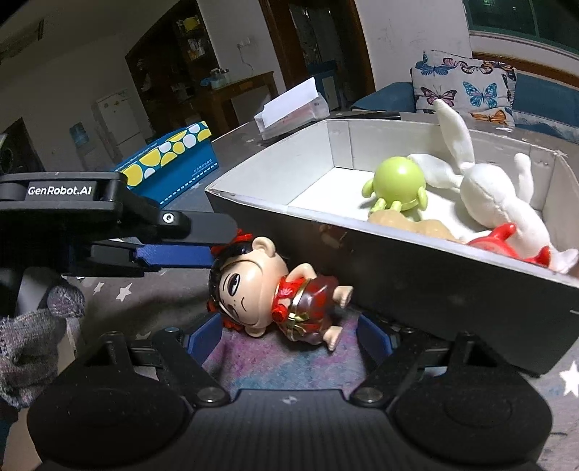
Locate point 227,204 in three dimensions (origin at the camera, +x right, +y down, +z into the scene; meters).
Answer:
(-0.048, -0.036, 0.202)

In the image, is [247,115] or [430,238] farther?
[247,115]

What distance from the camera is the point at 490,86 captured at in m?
0.95

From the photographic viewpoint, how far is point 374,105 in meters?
1.13

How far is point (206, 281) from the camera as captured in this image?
0.24 meters

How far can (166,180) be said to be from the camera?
1.337 ft

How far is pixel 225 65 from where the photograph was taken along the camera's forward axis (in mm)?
2337

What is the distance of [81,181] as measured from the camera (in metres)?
0.09

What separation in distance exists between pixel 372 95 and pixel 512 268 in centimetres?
148.2

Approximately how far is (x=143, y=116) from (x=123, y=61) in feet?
3.81

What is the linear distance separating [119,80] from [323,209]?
483.7 cm

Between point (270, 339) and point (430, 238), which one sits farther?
point (270, 339)

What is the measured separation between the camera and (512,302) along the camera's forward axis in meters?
0.09

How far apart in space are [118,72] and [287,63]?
3.21 m

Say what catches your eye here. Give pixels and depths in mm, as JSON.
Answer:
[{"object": "white plush rabbit", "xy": [489, 196], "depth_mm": 165}, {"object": "red toy", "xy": [492, 242], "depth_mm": 119}, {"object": "green round toy", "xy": [396, 181], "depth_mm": 213}, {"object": "white-lined cardboard box", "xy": [326, 246], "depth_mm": 152}]

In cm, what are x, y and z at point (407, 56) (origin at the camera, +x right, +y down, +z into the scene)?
(84.6, -139.7, 141.9)

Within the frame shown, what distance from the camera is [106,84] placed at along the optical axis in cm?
293.6

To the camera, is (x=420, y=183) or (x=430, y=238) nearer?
(x=430, y=238)
